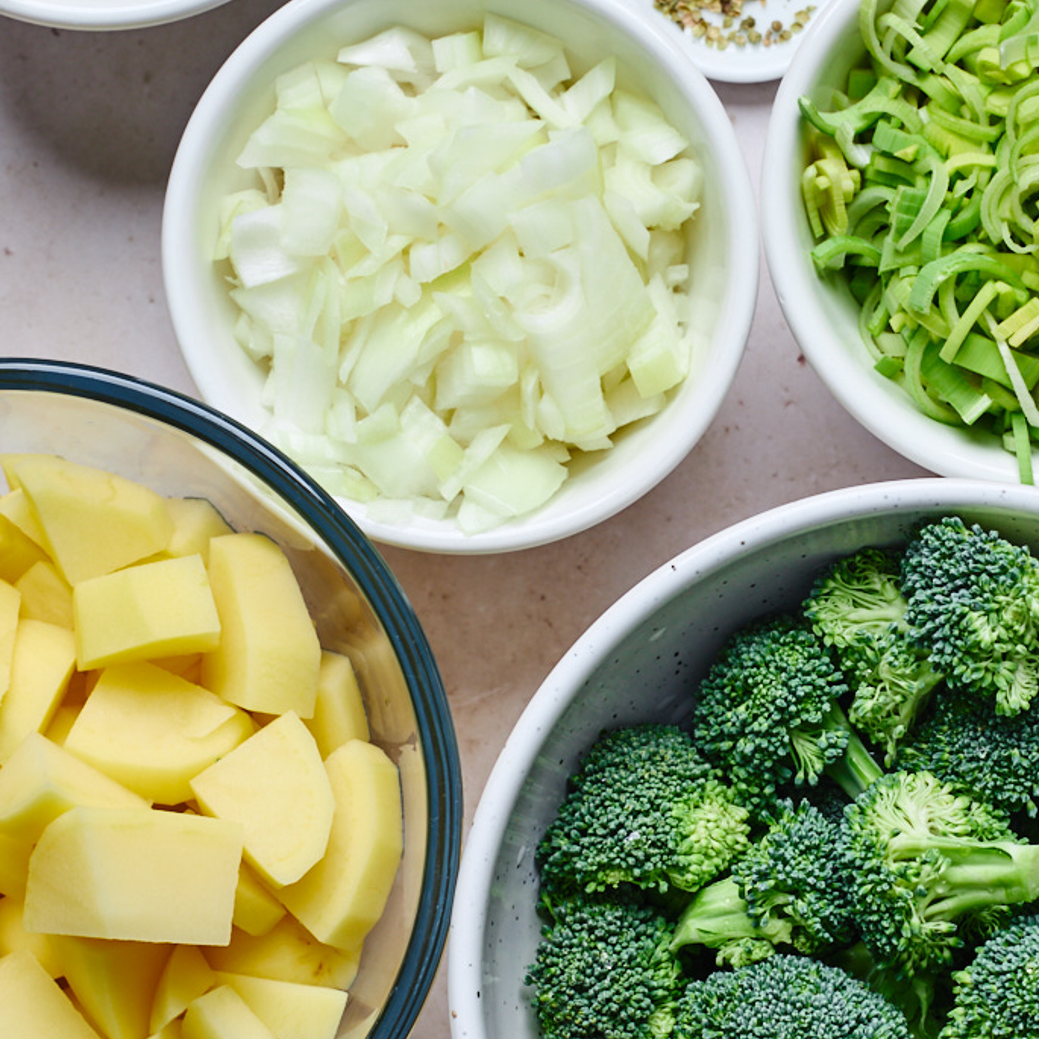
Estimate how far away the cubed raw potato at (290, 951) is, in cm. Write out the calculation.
Endpoints: (203, 950), (356, 972)
Physical span ≈ 2.9 cm
Span in the image = √((356 − 203)² + (972 − 950)²) = 155 px
Focal length ≈ 3350 px
Depth = focal length × physical span / span in the image = 3350 × 2.9 / 155 = 62.7 cm
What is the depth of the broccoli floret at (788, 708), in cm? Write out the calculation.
Endpoints: (781, 618), (852, 792)
Physical span ≈ 3.6 cm
Span in the image = √((852 − 781)² + (792 − 618)²) = 188 px
Depth = focal length × physical span / span in the image = 3350 × 3.6 / 188 = 64.1 cm
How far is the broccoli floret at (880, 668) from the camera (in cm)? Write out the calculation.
Endpoints: (816, 583), (892, 763)
Physical span ≈ 3.8 cm
Span in the image = √((892 − 816)² + (763 − 583)²) = 195 px
Depth = focal length × physical span / span in the image = 3350 × 3.8 / 195 = 65.3 cm
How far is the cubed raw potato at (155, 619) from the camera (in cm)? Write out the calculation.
Endpoints: (75, 624), (215, 602)
Physical span ≈ 2.6 cm
Span in the image = √((215 − 75)² + (624 − 602)²) = 142 px
Depth = focal length × physical span / span in the image = 3350 × 2.6 / 142 = 61.3 cm
